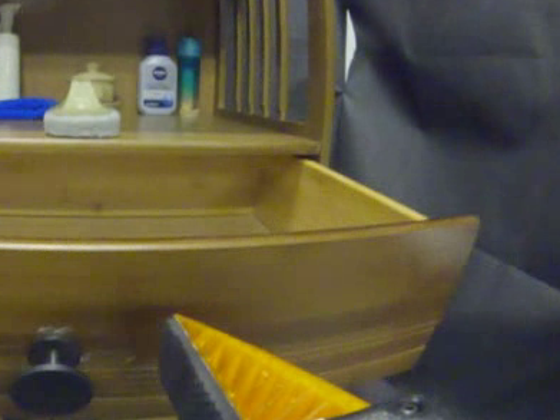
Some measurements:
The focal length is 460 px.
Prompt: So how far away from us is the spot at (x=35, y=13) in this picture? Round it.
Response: 0.59 m, roughly.

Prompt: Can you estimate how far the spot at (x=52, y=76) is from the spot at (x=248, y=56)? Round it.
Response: Roughly 0.32 m.

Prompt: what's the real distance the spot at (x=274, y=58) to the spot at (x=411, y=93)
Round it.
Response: I get 0.48 m.

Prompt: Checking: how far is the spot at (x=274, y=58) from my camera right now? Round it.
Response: That's 0.56 m.

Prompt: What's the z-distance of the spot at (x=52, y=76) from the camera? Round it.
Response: Close to 0.64 m.

